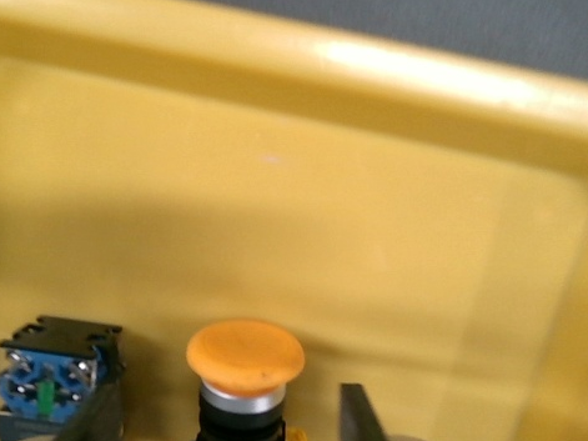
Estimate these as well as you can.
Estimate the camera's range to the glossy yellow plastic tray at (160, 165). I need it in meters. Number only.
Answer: 0.170
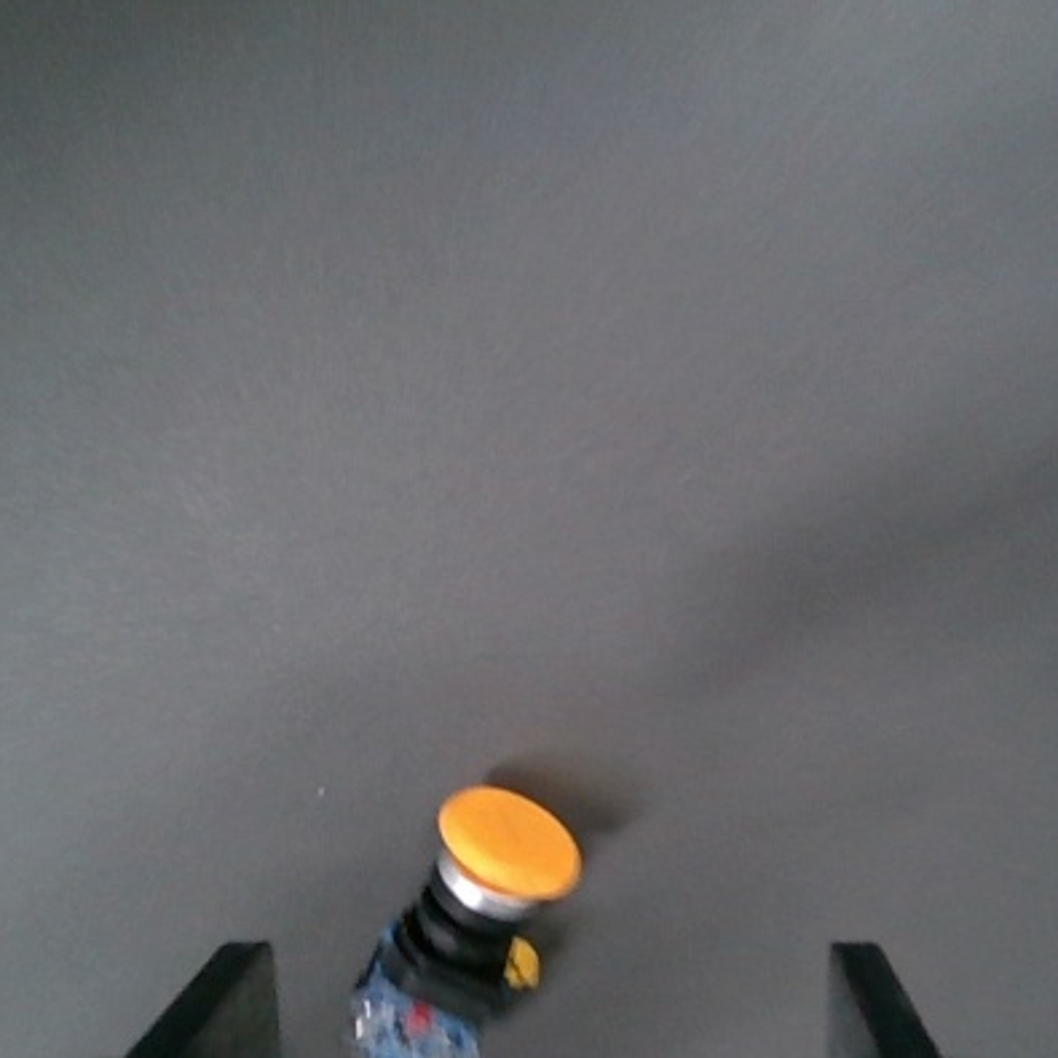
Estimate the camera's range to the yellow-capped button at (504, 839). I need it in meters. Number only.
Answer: 0.267
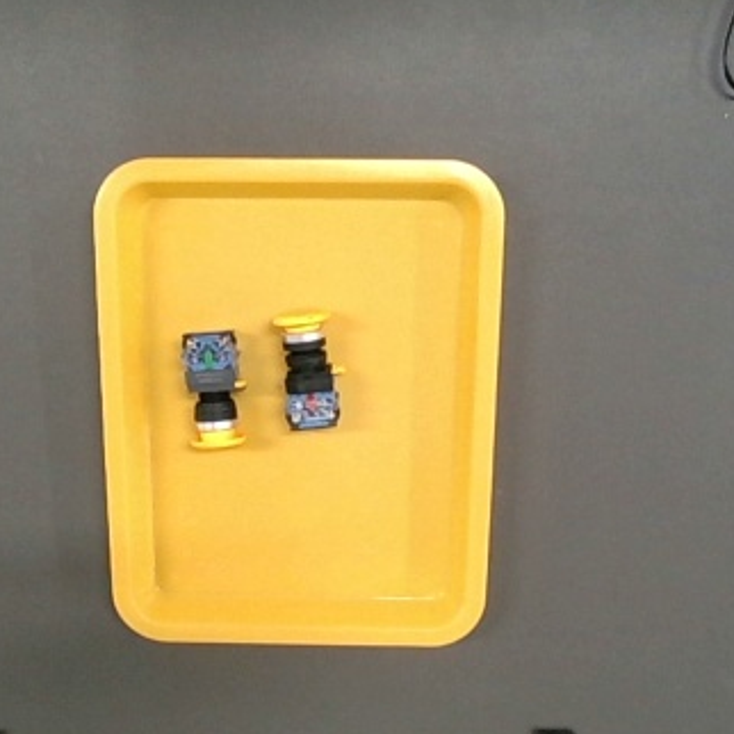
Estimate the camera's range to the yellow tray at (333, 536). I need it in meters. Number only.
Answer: 0.644
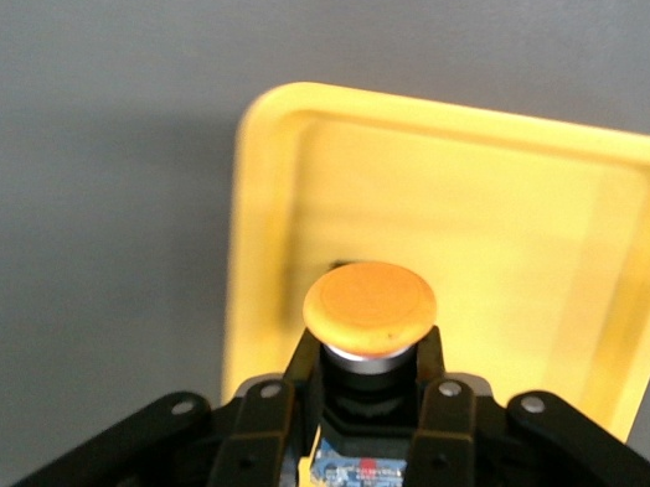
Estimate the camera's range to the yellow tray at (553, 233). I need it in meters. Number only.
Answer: 0.304
